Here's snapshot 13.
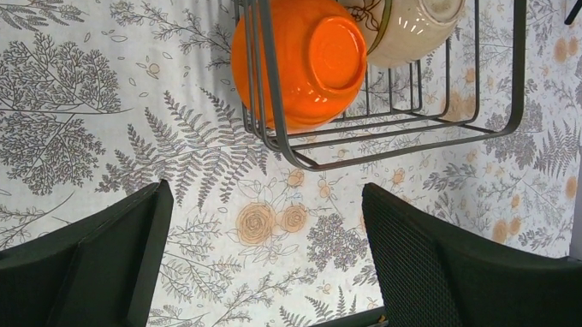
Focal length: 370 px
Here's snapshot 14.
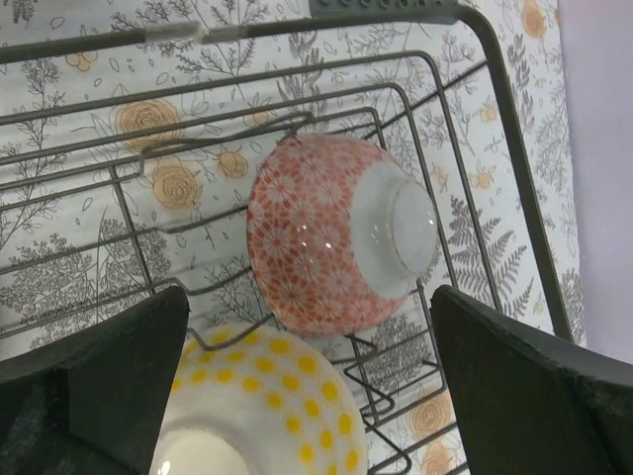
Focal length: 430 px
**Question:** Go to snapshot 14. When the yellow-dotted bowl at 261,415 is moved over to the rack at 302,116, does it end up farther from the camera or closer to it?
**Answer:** farther

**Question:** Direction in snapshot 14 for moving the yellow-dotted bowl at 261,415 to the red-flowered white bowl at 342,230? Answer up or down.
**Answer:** up

